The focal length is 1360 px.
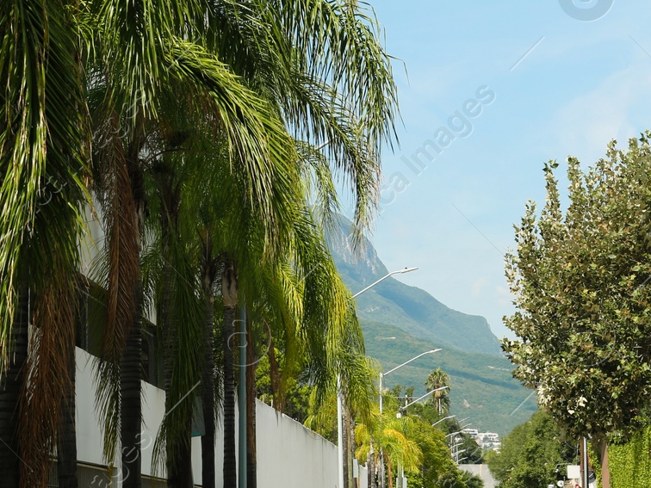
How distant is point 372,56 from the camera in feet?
57.7

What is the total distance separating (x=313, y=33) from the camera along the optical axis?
1781 cm

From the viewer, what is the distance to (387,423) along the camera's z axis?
7727 centimetres

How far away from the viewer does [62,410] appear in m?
17.4

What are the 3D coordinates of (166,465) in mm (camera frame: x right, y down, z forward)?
(-2996, 4183, 26348)

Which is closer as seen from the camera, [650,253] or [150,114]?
[150,114]

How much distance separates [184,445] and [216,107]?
39.0 feet

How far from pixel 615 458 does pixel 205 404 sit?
1305 inches

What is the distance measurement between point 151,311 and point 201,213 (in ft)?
26.3

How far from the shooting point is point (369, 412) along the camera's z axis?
153 ft

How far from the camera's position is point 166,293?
2271cm

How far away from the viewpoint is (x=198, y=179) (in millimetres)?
20300

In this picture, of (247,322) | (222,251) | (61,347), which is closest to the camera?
(61,347)

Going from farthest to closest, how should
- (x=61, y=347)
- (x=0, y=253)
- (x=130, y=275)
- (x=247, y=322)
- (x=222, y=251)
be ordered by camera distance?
(x=247, y=322) → (x=222, y=251) → (x=130, y=275) → (x=61, y=347) → (x=0, y=253)

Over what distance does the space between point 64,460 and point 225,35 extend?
5.58 m

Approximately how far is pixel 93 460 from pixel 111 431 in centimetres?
465

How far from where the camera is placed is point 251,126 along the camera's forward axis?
1289 centimetres

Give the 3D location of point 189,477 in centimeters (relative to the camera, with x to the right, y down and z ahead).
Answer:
(-242, 415, 2474)

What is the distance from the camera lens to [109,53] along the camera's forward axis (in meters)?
13.1

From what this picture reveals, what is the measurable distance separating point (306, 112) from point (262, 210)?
6.22 m

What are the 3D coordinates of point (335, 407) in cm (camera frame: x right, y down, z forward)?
(45, 702, 5913)

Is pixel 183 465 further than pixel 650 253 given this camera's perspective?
No

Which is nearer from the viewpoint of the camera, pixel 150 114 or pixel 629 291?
pixel 150 114
